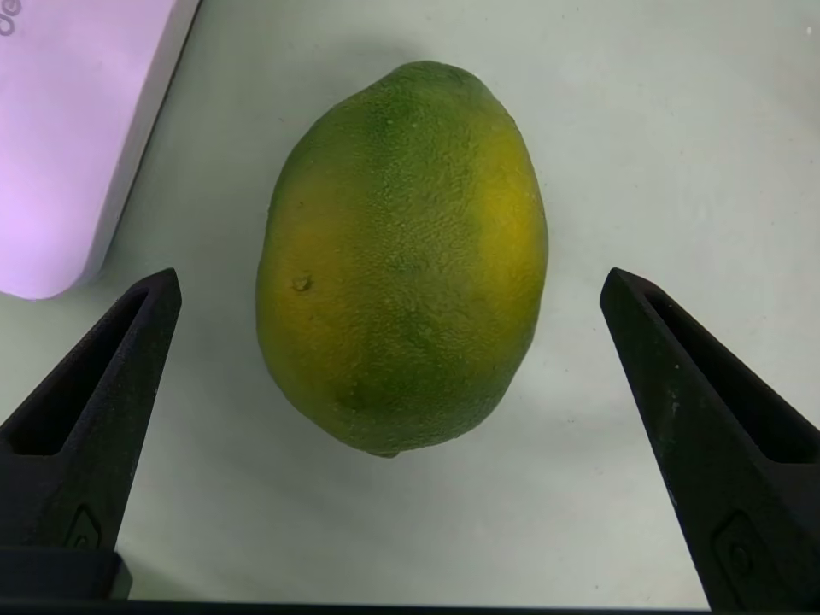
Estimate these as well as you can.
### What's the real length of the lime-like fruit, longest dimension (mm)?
Measured along its longest side, the lime-like fruit is about 80 mm.

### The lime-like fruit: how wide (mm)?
For the lime-like fruit, the width is 55 mm.

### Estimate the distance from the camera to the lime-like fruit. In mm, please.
The distance between the lens and the lime-like fruit is 95 mm.

